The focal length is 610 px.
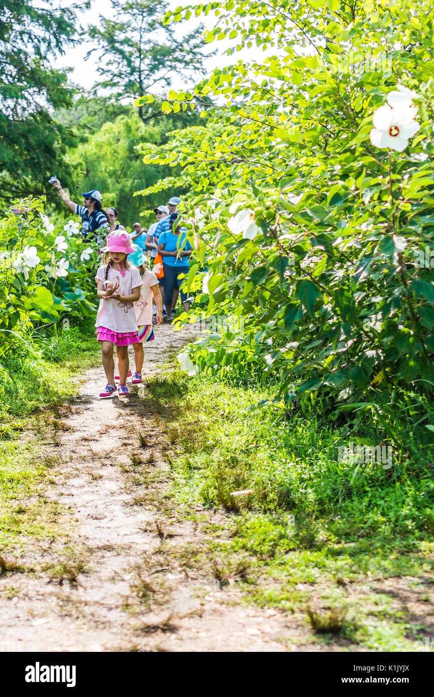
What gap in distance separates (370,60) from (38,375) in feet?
12.8

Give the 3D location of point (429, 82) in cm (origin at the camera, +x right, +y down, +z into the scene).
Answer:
(90, -113, 260)

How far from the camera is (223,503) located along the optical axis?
3.11m

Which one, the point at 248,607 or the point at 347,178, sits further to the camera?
the point at 347,178

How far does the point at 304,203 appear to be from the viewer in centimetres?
325

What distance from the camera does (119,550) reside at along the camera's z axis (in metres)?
2.70

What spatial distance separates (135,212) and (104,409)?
25417mm

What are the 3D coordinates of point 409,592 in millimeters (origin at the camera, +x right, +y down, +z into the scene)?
(702, 892, 2238)

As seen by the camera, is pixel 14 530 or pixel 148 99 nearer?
pixel 14 530

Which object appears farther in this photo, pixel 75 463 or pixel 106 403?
pixel 106 403

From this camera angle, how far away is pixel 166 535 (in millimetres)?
2844

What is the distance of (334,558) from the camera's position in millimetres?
2514

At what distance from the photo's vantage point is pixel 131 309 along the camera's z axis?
5.94 m

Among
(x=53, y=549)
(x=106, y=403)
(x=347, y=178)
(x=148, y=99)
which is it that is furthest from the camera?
(x=106, y=403)

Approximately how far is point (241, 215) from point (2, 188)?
18430 mm

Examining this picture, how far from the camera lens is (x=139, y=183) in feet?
93.4

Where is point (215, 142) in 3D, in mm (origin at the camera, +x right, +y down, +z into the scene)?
(-18, -2071, 6156)

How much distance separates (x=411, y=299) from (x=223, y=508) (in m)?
1.43

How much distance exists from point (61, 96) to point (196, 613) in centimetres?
1904

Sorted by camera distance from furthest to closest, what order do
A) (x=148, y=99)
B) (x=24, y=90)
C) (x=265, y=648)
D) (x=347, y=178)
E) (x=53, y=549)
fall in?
1. (x=24, y=90)
2. (x=148, y=99)
3. (x=347, y=178)
4. (x=53, y=549)
5. (x=265, y=648)

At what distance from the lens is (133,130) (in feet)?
94.1

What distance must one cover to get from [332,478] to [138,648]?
1536 mm

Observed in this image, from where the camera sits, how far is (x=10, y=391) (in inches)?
203
